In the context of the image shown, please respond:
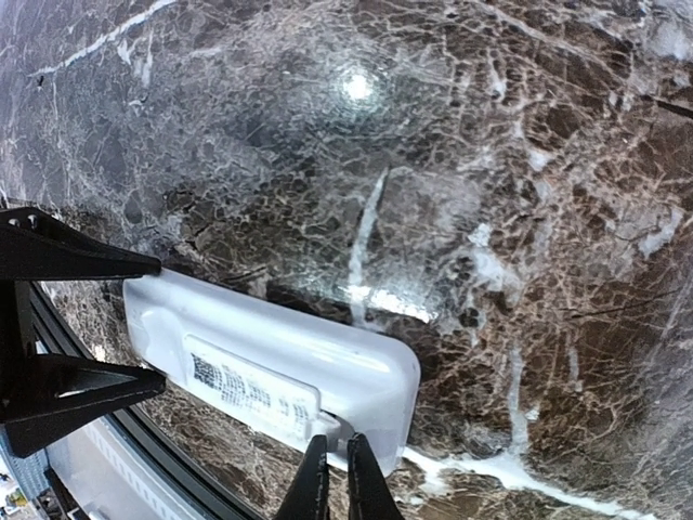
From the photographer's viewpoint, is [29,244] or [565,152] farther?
[29,244]

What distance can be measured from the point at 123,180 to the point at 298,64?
11.1 centimetres

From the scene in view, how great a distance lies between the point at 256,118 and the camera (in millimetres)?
116

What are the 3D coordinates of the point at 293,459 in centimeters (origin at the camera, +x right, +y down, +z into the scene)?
(-1.8, 8.4, 14.1)

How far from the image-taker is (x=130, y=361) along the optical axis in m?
0.192

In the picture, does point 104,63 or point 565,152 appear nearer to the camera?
point 565,152

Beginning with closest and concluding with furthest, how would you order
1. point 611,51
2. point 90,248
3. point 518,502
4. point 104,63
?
point 611,51 < point 518,502 < point 90,248 < point 104,63

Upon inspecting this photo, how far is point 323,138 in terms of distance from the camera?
0.106 meters

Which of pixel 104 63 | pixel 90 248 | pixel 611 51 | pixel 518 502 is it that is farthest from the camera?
pixel 104 63

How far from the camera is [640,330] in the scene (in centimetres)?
7.3

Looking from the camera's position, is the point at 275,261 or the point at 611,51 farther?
the point at 275,261

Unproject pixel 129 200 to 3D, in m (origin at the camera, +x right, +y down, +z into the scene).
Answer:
(-0.102, -0.029, 0.161)

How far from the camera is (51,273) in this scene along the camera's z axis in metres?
0.105

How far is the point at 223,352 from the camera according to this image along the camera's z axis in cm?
11.3

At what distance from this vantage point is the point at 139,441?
0.712ft

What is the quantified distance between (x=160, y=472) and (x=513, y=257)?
257 mm

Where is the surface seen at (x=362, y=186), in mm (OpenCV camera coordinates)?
(7, -21, 104)

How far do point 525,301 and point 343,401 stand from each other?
0.181ft

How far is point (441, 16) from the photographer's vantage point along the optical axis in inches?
3.24

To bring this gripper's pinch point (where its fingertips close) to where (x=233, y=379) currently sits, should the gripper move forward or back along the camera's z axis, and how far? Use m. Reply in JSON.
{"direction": "forward", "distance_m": 0.018}

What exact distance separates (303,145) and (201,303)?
0.207 ft

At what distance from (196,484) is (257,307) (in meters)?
0.156

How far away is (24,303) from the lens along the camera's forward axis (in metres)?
0.135

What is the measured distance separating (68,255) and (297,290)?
85 mm

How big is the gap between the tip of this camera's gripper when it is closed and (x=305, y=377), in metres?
0.022

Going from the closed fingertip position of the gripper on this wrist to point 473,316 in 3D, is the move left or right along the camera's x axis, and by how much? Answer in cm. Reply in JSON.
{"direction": "right", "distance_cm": 3.7}

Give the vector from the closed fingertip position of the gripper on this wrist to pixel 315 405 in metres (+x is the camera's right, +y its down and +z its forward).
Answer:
(-0.006, -0.012, 0.003)
